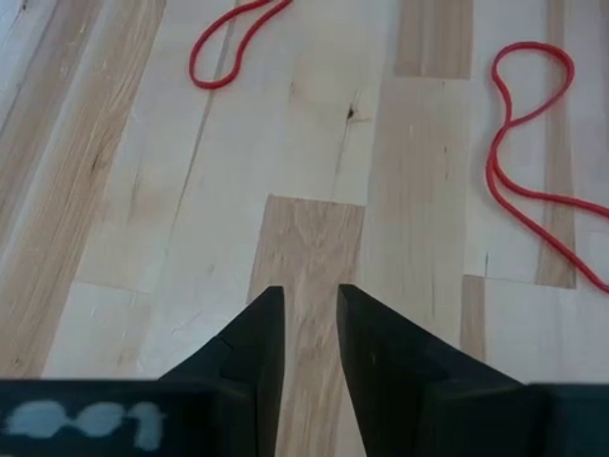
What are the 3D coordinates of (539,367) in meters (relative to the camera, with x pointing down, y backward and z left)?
(0.054, -0.163, -0.090)

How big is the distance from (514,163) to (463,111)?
0.035 meters

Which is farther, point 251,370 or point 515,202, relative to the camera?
point 515,202

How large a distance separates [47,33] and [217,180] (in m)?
0.162

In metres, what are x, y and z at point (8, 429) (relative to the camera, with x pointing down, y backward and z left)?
(0.017, -0.033, 0.026)

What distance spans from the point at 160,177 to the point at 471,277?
0.154 m

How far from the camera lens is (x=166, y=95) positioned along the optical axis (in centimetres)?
22.4

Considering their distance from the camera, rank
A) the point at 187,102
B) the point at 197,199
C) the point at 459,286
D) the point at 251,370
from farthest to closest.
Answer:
the point at 187,102, the point at 197,199, the point at 459,286, the point at 251,370

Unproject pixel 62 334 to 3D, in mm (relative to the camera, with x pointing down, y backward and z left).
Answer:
(49, -182, 112)

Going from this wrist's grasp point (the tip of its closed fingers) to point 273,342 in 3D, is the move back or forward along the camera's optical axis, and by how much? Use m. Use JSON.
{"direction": "back", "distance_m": 0.034}

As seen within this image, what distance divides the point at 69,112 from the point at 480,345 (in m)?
0.241

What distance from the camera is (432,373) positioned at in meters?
0.063

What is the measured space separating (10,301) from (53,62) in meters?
0.146

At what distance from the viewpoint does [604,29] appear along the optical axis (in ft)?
0.699

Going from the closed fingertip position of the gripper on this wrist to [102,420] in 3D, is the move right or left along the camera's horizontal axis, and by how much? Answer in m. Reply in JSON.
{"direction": "left", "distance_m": 0.020}

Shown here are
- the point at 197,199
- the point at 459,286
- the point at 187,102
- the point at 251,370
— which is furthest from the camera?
the point at 187,102

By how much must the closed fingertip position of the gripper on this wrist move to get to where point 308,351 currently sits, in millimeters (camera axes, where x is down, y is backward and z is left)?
(31, -62, 1)

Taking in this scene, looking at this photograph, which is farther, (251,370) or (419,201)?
(419,201)

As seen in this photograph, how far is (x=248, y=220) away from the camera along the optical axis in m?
0.194

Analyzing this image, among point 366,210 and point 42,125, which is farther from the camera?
point 42,125

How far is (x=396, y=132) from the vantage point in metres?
0.203

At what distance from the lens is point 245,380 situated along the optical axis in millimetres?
60

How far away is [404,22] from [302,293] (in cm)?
15.7

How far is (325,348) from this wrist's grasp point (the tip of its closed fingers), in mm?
69

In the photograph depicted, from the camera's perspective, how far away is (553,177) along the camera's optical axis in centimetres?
18.9

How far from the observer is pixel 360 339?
3.27 inches

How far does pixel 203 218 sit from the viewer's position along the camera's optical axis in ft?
0.644
